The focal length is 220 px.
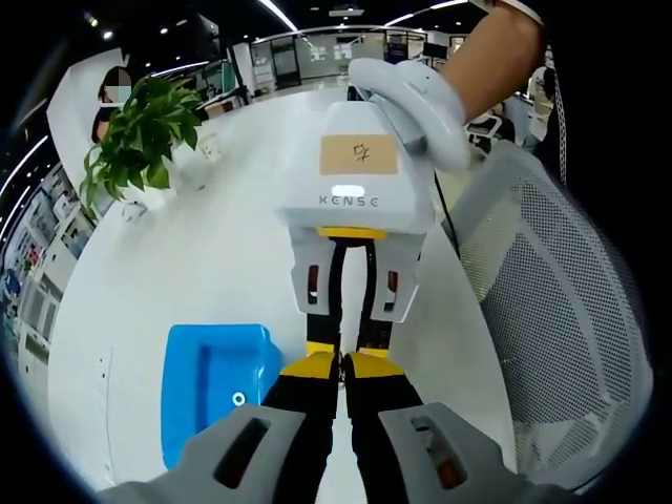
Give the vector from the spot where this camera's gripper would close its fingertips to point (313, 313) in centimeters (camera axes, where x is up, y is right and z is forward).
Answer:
(1.7, -2.2, 3.1)

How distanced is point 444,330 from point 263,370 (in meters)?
0.18

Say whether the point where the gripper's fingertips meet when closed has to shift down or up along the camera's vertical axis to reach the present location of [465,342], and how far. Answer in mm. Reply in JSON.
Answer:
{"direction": "down", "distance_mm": 38}

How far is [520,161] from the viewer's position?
0.597ft

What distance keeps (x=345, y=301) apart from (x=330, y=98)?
1.13m

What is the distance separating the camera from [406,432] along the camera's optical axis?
43mm

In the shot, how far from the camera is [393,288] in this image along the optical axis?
138mm

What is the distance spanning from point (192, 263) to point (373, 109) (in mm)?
352

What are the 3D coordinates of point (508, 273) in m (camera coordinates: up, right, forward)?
(-0.027, 0.218, 0.225)

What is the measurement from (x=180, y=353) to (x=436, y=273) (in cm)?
31.4

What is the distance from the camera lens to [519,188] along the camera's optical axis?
198 millimetres

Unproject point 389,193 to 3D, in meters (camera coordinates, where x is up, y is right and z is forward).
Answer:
(0.018, 0.015, 0.067)

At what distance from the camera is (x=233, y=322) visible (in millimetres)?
235

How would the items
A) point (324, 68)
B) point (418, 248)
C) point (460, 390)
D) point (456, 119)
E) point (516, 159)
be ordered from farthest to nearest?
1. point (324, 68)
2. point (516, 159)
3. point (460, 390)
4. point (418, 248)
5. point (456, 119)

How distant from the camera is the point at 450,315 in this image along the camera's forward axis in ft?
0.72

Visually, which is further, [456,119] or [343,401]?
[343,401]

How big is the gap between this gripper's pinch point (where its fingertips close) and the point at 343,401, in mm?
100

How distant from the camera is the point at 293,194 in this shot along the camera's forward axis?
7.0 centimetres

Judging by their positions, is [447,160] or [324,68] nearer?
[447,160]

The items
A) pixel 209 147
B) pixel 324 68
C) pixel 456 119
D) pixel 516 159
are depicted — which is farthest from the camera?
pixel 324 68

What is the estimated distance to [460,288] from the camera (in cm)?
23.8

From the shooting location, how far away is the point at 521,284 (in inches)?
8.06

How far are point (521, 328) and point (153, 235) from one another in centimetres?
68.2

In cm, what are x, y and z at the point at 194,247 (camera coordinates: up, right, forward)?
(0.9, -25.4, 32.7)

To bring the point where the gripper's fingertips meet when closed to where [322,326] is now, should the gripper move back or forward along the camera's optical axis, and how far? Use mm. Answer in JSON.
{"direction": "forward", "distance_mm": 31}

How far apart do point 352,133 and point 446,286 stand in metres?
0.23

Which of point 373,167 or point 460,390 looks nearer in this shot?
point 373,167
